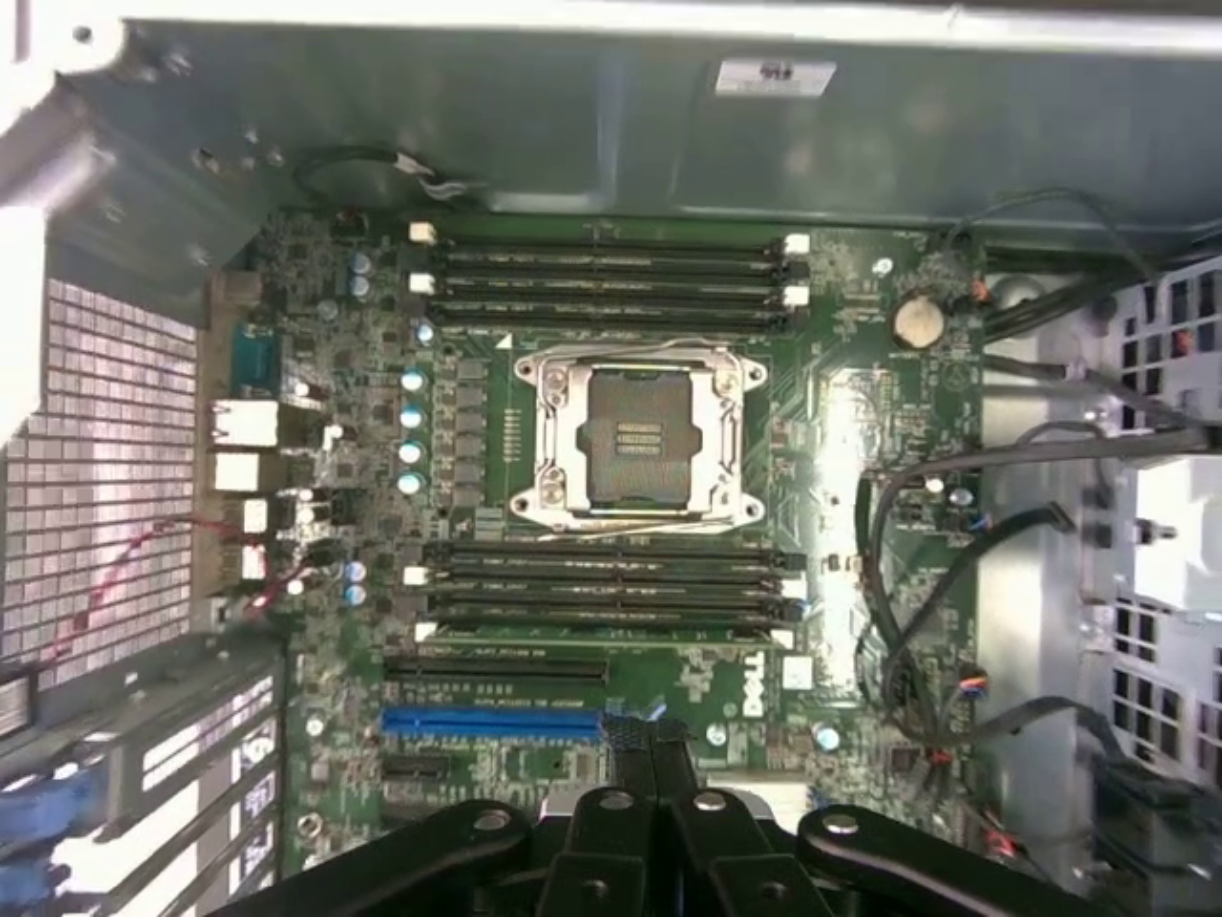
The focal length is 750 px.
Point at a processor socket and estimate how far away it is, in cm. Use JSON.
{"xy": [638, 425], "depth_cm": 31.3}
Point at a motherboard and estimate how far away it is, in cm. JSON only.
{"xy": [579, 497], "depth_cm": 30.9}
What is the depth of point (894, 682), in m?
0.307
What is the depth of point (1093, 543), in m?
0.330
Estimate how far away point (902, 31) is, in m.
0.166
